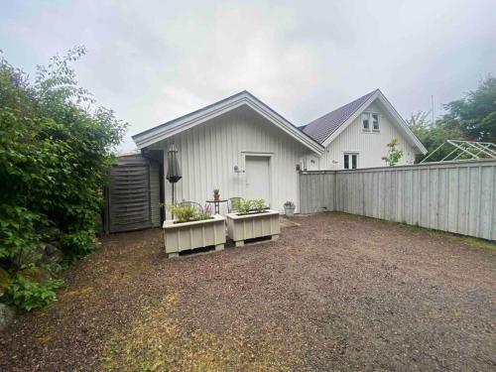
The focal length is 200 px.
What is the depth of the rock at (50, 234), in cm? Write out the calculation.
Endpoints: (40, 233), (61, 233)
Real size ≈ 34.3 cm
Size in pixels = 61 - 40 = 21 px
Depth = focal length · real size / size in pixels = 200 · 34.3 / 21 = 326.7 cm
